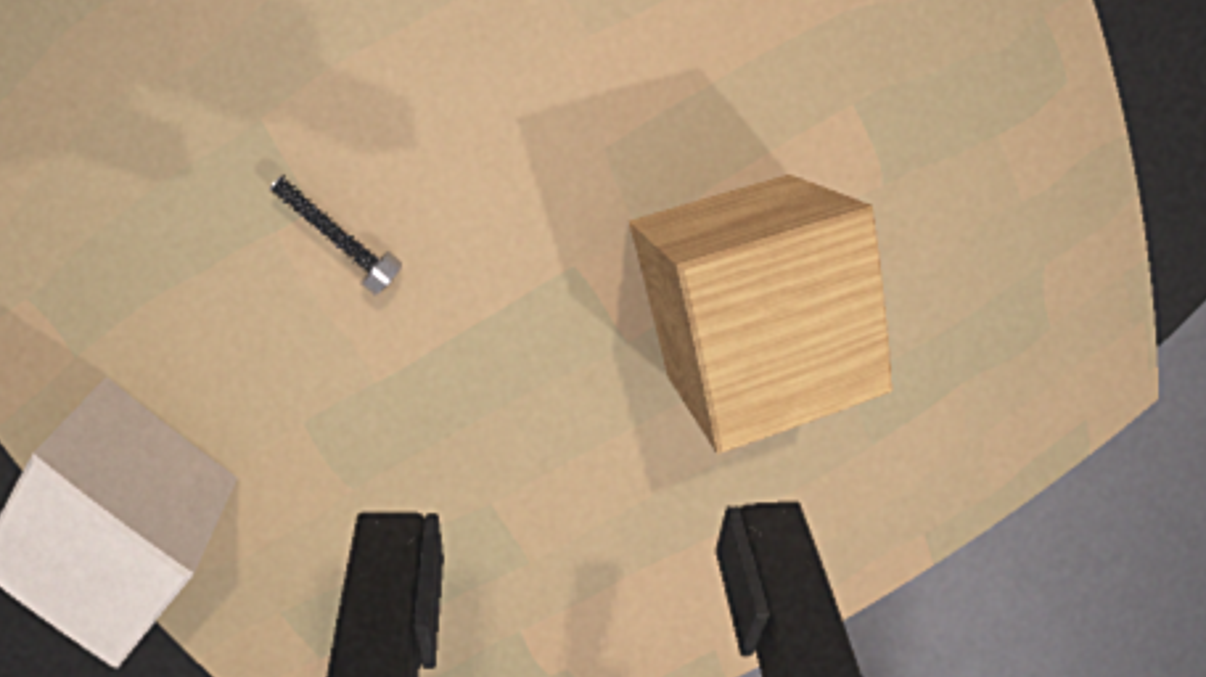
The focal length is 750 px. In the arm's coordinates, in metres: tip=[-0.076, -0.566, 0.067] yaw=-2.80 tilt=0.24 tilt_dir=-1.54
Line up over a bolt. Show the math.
Bolt: pixel (339, 239)
Going straight down, the gripper lands at: (527, 331)
Gap right in the picture ~ -0.049 m
Gap up in the picture ~ 0.030 m
Picture right, in the arm's axes = (cos(yaw), sin(yaw)) = (cos(-2.80), sin(-2.80)) = (-0.942, -0.335)
Picture up, in the arm's axes = (-sin(yaw), cos(yaw)) = (0.335, -0.942)
Move = gap right * picture right + gap up * picture up = -0.049 * (-0.942, -0.335) + 0.030 * (0.335, -0.942) = (0.056, -0.012) m
Target = tip + move = (-0.076, -0.566) + (0.056, -0.012) = (-0.020, -0.578) m
Length of the move = sqrt(0.056**2 + (-0.012)**2) = 0.057 m
Lined up before moving (within 0.02 m)? 0.057 >= 0.02, so no
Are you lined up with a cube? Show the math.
Cube: pixel (768, 305)
Going straight down, the gripper lands at: (527, 331)
Gap right in the picture ~ 0.048 m
Gap up in the picture ~ 0.022 m
Picture right, in the arm's axes = (cos(yaw), sin(yaw)) = (cos(-2.80), sin(-2.80)) = (-0.942, -0.335)
Picture up, in the arm's axes = (-sin(yaw), cos(yaw)) = (0.335, -0.942)
Move = gap right * picture right + gap up * picture up = 0.048 * (-0.942, -0.335) + 0.022 * (0.335, -0.942) = (-0.038, -0.037) m
Target = tip + move = (-0.076, -0.566) + (-0.038, -0.037) = (-0.114, -0.603) m
Length of the move = sqrt((-0.038)**2 + (-0.037)**2) = 0.053 m
Lined up (within 0.02 m)? 0.053 >= 0.02, so no
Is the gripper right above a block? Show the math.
Block: pixel (107, 522)
Going straight down, the gripper lands at: (527, 331)
Gap right in the picture ~ -0.109 m
Gap up in the picture ~ -0.027 m
Picture right, in the arm's axes = (cos(yaw), sin(yaw)) = (cos(-2.80), sin(-2.80)) = (-0.942, -0.335)
Picture up, in the arm's axes = (-sin(yaw), cos(yaw)) = (0.335, -0.942)
Move = gap right * picture right + gap up * picture up = -0.109 * (-0.942, -0.335) + (-0.027) * (0.335, -0.942) = (0.094, 0.062) m
Target = tip + move = (-0.076, -0.566) + (0.094, 0.062) = (0.018, -0.504) m
Length of the move = sqrt(0.094**2 + 0.062**2) = 0.113 m
Lined up (within 0.02 m)? 0.113 >= 0.02, so no
